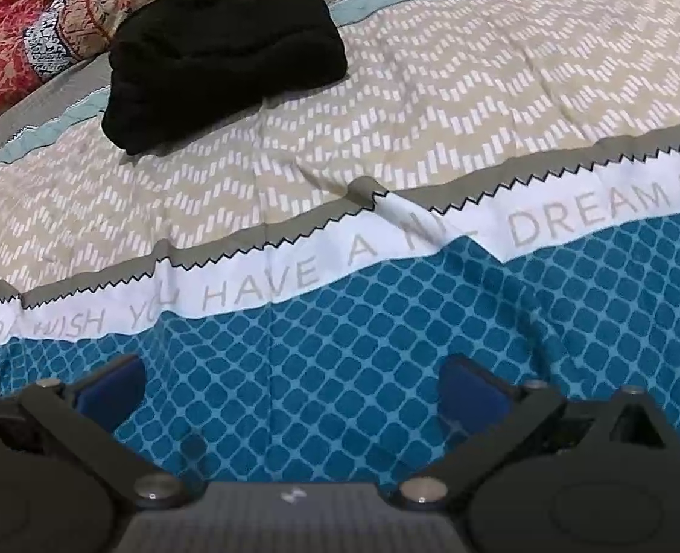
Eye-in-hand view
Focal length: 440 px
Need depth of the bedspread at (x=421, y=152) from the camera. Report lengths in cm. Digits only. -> 25.1
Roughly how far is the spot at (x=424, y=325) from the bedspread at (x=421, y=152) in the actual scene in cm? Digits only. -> 11.3
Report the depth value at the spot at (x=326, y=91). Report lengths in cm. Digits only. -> 34.1
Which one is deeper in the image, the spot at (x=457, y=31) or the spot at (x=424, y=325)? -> spot at (x=457, y=31)
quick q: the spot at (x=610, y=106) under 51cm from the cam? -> yes
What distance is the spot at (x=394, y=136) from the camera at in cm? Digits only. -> 27.2
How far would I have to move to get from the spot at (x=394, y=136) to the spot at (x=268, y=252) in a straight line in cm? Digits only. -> 10.8
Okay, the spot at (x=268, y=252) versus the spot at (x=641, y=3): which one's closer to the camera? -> spot at (x=268, y=252)
